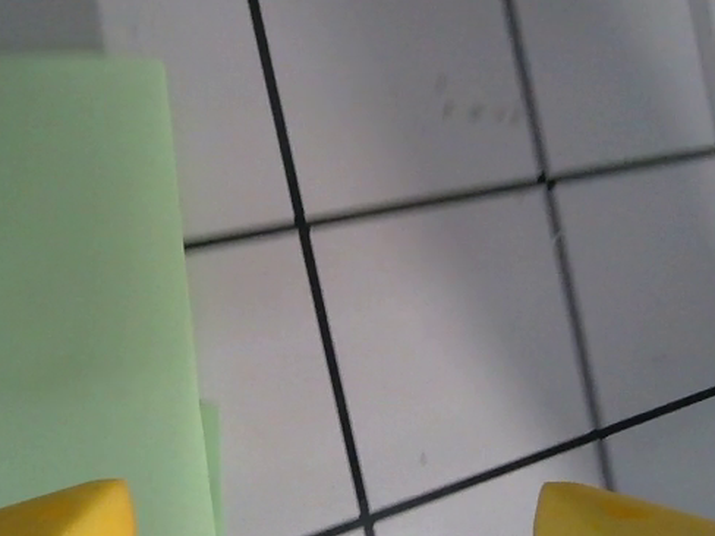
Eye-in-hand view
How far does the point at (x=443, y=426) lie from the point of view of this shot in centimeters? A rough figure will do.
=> The point at (x=443, y=426) sits 20 cm from the camera.
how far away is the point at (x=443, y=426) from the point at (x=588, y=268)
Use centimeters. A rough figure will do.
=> Straight-line distance, the point at (x=588, y=268) to the point at (x=443, y=426): 9 cm.
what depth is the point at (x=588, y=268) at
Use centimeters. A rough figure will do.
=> The point at (x=588, y=268) sits 23 cm from the camera.
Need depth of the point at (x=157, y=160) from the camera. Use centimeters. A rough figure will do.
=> The point at (x=157, y=160) appears at a camera distance of 18 cm.
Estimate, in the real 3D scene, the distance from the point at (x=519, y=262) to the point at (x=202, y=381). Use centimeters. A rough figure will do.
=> The real-world distance between the point at (x=519, y=262) and the point at (x=202, y=381) is approximately 12 cm.
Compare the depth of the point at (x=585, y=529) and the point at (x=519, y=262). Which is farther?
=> Of the point at (x=585, y=529) and the point at (x=519, y=262), the more distant from the viewpoint is the point at (x=519, y=262).
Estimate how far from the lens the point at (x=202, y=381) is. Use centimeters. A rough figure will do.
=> In camera coordinates, the point at (x=202, y=381) has a depth of 17 cm.
